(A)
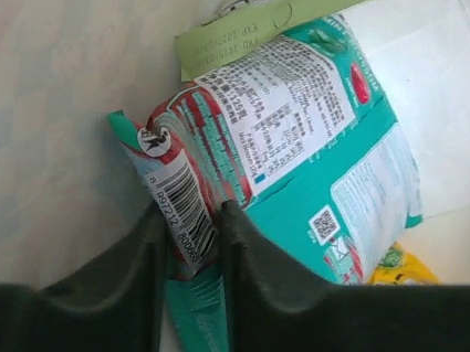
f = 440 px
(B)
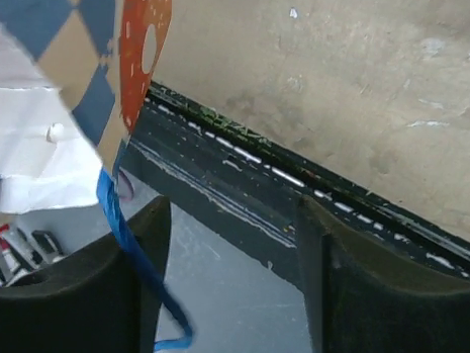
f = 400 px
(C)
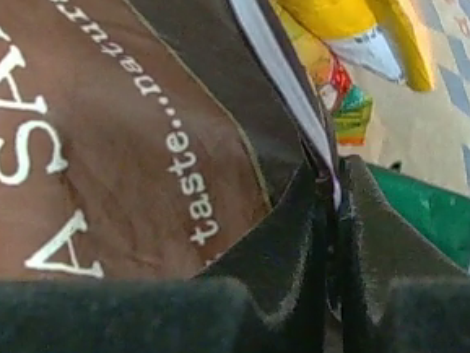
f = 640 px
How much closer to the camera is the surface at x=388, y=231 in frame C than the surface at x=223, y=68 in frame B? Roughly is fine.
20 centimeters
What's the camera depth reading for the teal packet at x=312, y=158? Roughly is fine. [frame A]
16 centimeters
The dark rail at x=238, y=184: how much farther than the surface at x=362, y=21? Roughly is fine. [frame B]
13 centimeters
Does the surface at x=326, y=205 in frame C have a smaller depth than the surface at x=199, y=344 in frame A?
Yes
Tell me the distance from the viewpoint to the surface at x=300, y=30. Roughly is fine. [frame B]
24 centimeters
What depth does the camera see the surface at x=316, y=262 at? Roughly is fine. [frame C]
9 centimeters
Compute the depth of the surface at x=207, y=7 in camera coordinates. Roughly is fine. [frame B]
28 centimeters
